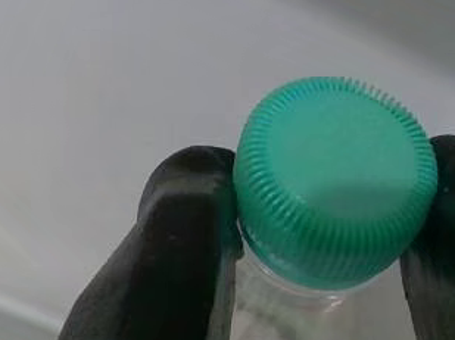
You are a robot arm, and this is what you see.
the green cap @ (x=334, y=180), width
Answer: 28 millimeters.
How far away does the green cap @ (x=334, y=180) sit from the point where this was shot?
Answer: 83 millimeters.
